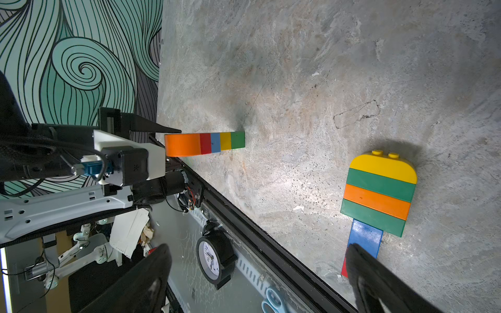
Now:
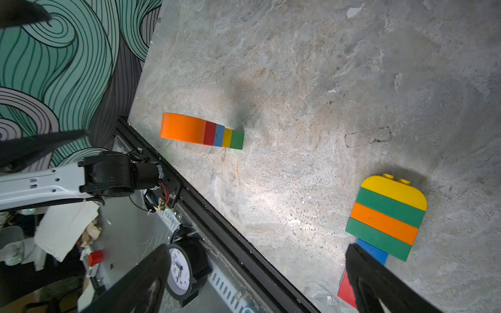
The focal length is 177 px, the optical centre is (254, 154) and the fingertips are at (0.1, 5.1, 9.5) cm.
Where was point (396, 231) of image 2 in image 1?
[388, 208]
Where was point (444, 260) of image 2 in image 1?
[450, 232]
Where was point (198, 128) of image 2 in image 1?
[193, 141]
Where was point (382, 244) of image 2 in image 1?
[376, 221]
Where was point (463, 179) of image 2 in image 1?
[463, 143]
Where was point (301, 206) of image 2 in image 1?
[302, 192]
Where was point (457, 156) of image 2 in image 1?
[453, 119]
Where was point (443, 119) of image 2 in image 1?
[434, 79]
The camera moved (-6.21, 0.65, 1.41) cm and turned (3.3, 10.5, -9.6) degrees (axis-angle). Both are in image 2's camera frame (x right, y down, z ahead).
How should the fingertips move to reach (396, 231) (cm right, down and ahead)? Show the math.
In image 1: (388, 208)
Lens distortion: small
Corrected for the turn = (388, 208) rotated by (-3.3, -10.5, 9.6) degrees = (335, 230)
Shift in x = 335 - 396 = -61 px
Pixels from centre = 335 - 254 = 81 px
Depth = (focal length * move right - pixels from centre * move ahead) / shift = (177 * (-6.21) - 81 * 1.41) / (-61) = (-1099.17 - 114.21) / (-61) = -1213.38 / (-61) = 19.9 cm
Right of the camera ≈ 16.0 cm
Down from the camera ≈ 8.1 cm
Offset = (right, down, depth) - fingertips = (16.0, 8.1, 19.9) - (0.1, 5.1, 9.5) = (15.9, 3.0, 10.4) cm
Between the fingers? no
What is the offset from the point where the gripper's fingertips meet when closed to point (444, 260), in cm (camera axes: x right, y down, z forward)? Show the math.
In image 1: (450, 232)
Lens distortion: small
Corrected for the turn = (450, 232) rotated by (-3.3, -10.5, 9.6) degrees = (380, 257)
Shift in x = 380 - 444 = -64 px
Pixels from centre = 380 - 254 = 126 px
Depth = (focal length * move right - pixels from centre * move ahead) / shift = (177 * (-6.21) - 126 * 1.41) / (-64) = (-1099.17 - 177.66) / (-64) = -1276.83 / (-64) = 20.0 cm
Right of the camera ≈ 21.5 cm
Down from the camera ≈ 11.3 cm
Offset = (right, down, depth) - fingertips = (21.5, 11.3, 20.0) - (0.1, 5.1, 9.5) = (21.4, 6.2, 10.5) cm
Between the fingers? no
